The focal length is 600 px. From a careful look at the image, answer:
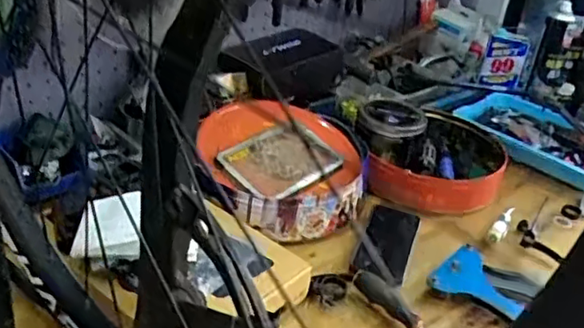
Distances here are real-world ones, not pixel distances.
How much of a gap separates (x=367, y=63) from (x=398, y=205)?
1.660 feet

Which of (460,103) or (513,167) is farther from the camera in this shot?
(460,103)

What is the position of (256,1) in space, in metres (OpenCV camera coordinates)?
(-0.067, -0.305, 1.130)

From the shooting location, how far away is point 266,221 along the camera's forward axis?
2.889ft

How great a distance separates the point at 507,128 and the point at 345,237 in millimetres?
584

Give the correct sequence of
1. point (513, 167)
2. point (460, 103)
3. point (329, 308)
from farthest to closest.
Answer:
point (460, 103)
point (513, 167)
point (329, 308)

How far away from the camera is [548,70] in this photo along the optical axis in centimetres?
138.9

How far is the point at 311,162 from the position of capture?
3.195ft

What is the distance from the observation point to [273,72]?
1.205m

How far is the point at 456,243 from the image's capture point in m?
0.990

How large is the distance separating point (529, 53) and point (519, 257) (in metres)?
0.637

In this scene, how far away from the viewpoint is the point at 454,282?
84.2cm

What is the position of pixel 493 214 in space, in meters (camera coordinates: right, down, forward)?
(0.342, 0.085, 1.031)

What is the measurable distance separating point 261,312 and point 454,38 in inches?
49.43

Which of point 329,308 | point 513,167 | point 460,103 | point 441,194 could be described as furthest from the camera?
point 460,103

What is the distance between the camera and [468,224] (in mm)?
1016

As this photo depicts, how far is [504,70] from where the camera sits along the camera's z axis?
1.401 m

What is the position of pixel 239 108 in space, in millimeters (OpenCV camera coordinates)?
(-86, -91, 986)

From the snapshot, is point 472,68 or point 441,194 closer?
point 441,194

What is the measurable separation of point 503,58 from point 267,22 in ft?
1.887

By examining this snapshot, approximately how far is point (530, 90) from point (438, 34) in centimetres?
25.7

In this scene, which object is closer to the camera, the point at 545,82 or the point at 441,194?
the point at 441,194

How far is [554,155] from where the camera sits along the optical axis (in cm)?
121.5
